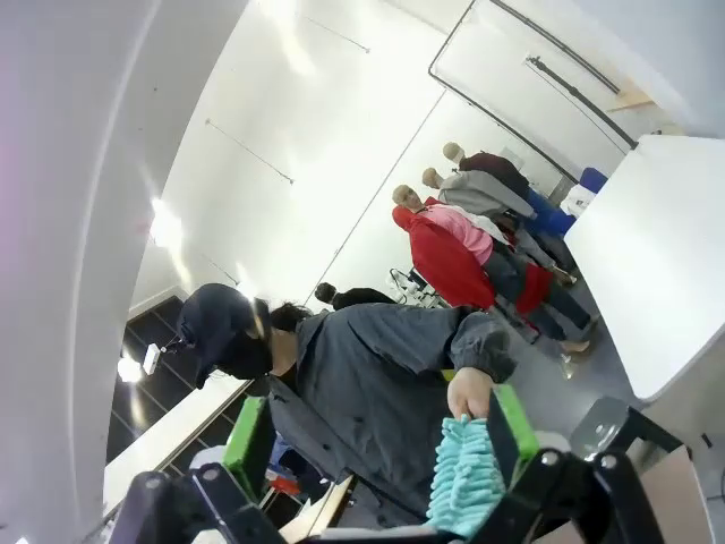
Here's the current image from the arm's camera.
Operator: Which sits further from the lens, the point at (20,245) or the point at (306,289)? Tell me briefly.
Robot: Looks like the point at (306,289).
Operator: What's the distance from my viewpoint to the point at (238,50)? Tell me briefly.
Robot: Somewhere near 4.06 m.
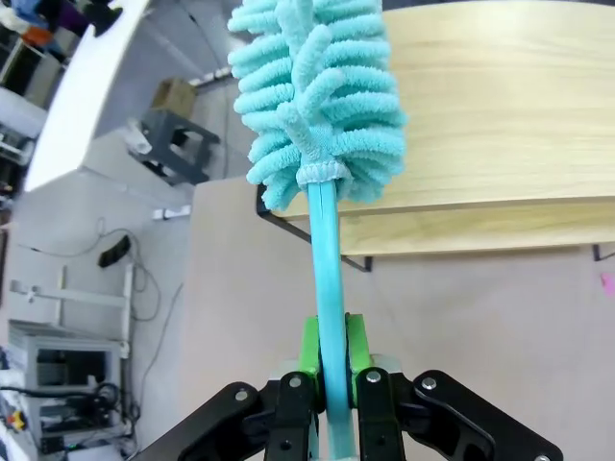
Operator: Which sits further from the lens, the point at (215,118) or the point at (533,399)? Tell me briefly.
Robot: Looks like the point at (215,118).
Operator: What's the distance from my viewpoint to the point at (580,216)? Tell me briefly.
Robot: Somewhere near 0.33 m.
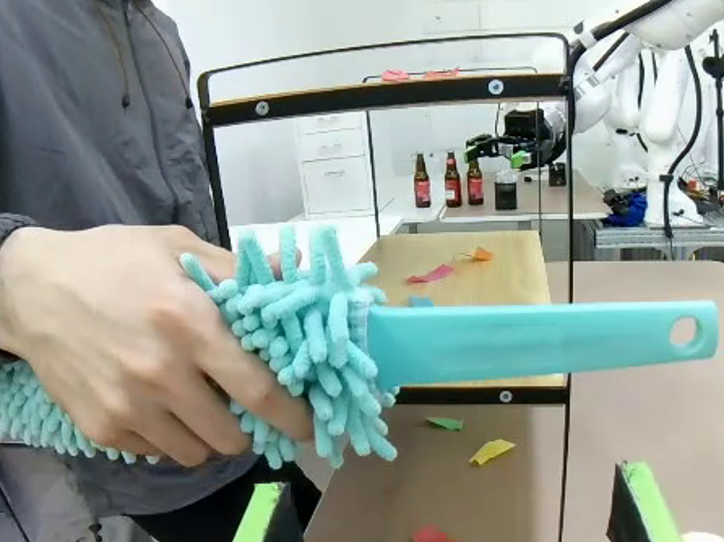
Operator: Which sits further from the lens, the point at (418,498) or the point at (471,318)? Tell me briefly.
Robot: Looks like the point at (418,498).
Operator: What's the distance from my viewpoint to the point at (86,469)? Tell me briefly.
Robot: Somewhere near 0.50 m.
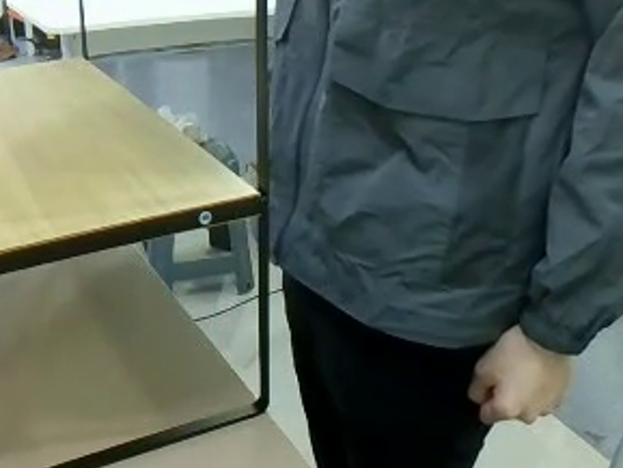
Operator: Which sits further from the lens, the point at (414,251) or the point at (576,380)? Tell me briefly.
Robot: Looks like the point at (576,380).
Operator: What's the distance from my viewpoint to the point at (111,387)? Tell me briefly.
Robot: Somewhere near 0.54 m.
